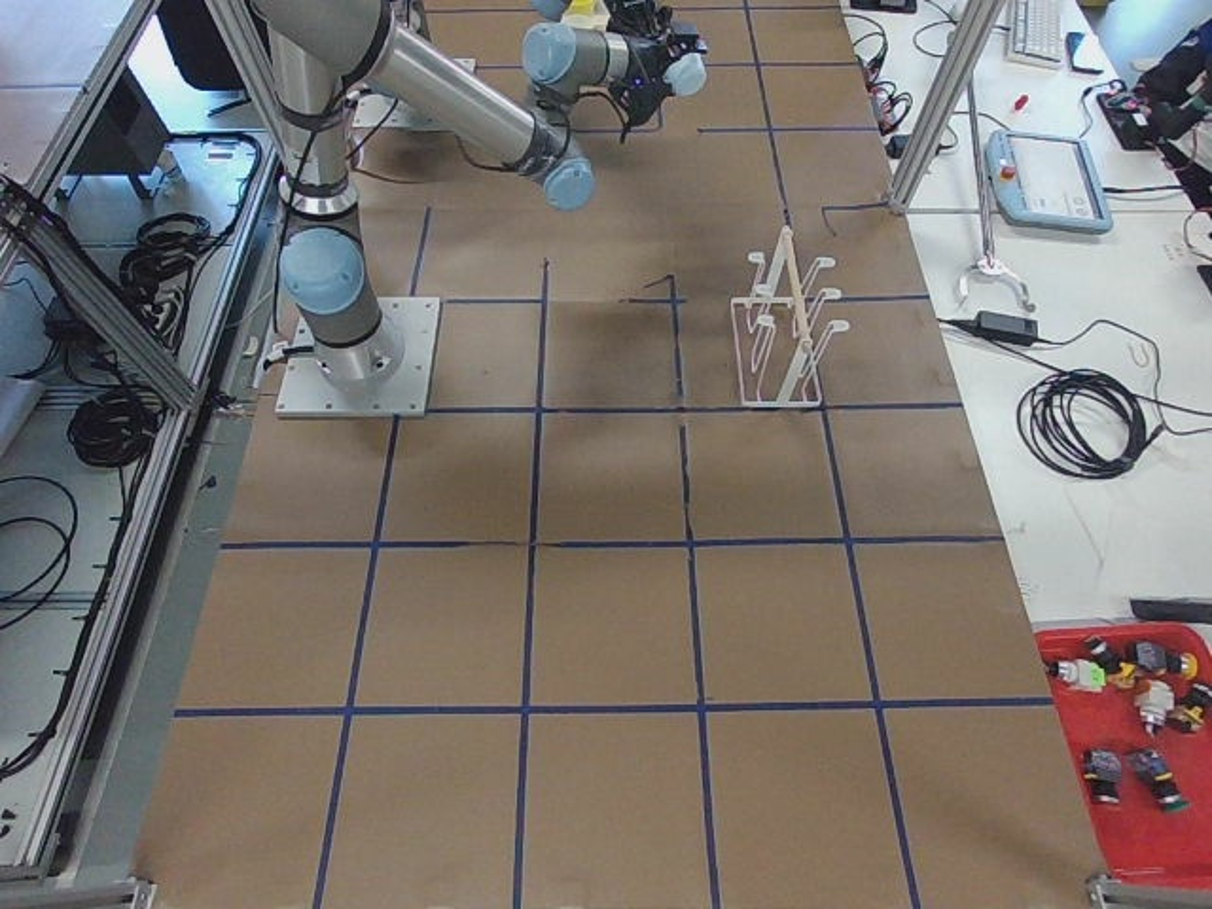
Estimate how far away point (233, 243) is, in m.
2.285
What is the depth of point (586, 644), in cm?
98.6
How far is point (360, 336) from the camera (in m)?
1.116
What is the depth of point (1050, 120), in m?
1.654
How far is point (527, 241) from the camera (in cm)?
137.8
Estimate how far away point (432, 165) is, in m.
1.487
